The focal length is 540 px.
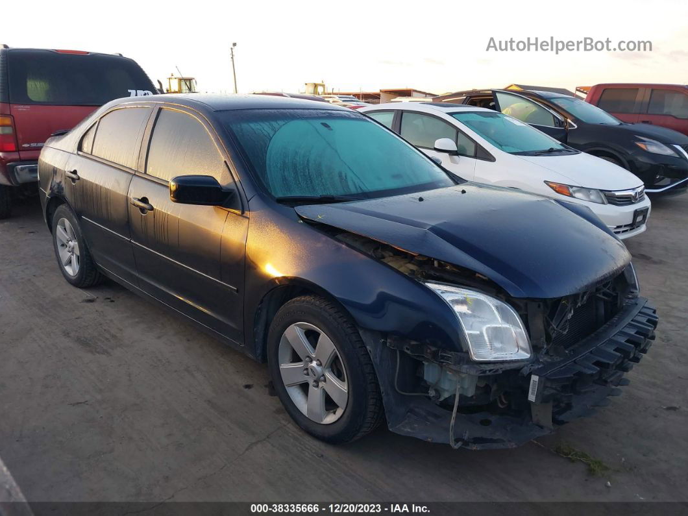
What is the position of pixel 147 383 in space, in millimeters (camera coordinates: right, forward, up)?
(-1191, 3262, -760)

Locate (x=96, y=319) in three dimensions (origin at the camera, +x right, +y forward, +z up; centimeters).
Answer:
(-190, 412, -47)

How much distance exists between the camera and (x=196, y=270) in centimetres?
316

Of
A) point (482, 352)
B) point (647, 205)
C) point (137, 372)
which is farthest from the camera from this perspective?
point (647, 205)

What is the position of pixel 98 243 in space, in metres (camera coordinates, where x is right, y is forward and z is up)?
(-1.88, 4.12, 0.11)

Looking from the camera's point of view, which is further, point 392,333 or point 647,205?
point 647,205

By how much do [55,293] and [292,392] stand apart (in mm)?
2835

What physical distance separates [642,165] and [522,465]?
6.83 meters

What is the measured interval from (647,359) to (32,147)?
258 inches

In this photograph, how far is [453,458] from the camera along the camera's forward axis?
2.65 metres

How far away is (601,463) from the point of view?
2600 millimetres

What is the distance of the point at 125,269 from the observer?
12.7ft

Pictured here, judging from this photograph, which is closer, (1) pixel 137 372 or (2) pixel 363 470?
(2) pixel 363 470

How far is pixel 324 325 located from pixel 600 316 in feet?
4.64

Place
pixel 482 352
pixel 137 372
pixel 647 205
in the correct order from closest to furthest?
pixel 482 352 < pixel 137 372 < pixel 647 205

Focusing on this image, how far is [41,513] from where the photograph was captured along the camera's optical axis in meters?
2.27

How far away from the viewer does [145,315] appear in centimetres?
421

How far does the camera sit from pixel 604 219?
5.50 metres

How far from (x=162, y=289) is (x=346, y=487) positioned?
71.7 inches

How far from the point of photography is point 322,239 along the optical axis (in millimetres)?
2592

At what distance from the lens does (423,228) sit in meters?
2.53

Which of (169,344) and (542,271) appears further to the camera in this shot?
(169,344)

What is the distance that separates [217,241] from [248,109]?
0.94 meters
